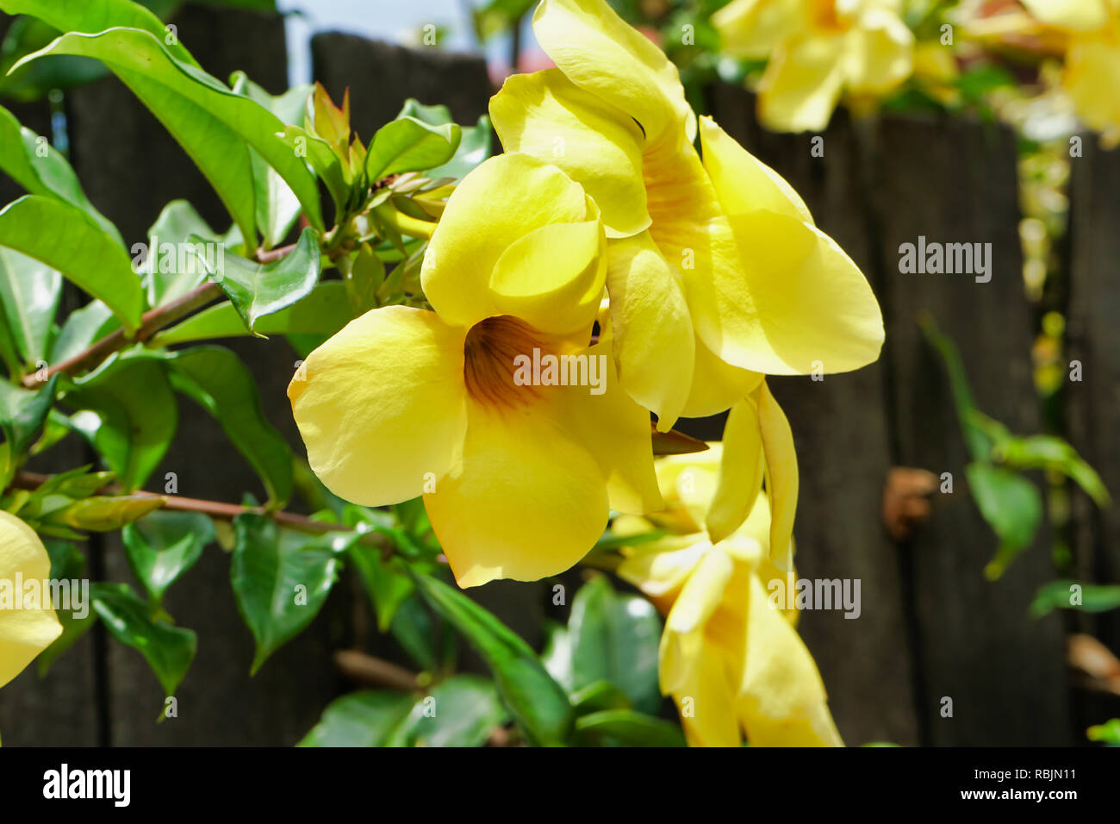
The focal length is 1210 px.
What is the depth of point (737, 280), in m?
0.250
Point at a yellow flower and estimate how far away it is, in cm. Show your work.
Position in the image: (482, 392)
Edges: (469, 584), (513, 153)
Span in pixels = sqrt((513 - 469)**2 + (584 - 153)**2) = 433 px
True span ~ 8.3 cm
Depth = focal length * true span / span in pixels = 1210 * 8.3 / 433 = 23.2 cm
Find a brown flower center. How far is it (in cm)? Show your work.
Position in the image: (500, 361)
Edges: (495, 408), (503, 315)
Span in pixels = sqrt((503 - 495)**2 + (408 - 315)**2) = 93 px
True span ~ 2.0 cm
Depth = focal length * true span / span in pixels = 1210 * 2.0 / 93 = 26.0 cm
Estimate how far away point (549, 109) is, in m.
0.241
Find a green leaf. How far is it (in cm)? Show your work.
Position in the image: (201, 118)
Edges: (64, 34), (321, 216)
Span in pixels = sqrt((321 - 64)**2 + (216 - 34)**2) = 315 px
True span ~ 7.1 cm
Depth = focal length * true span / span in pixels = 1210 * 7.1 / 315 = 27.3 cm
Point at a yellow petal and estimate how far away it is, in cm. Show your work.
Position in the image: (783, 287)
Edges: (702, 133), (836, 370)
Span in pixels = sqrt((836 - 702)**2 + (370 - 133)**2) = 272 px
True span ~ 5.6 cm
Depth = focal length * true span / span in pixels = 1210 * 5.6 / 272 = 24.9 cm
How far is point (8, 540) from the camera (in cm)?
23.5
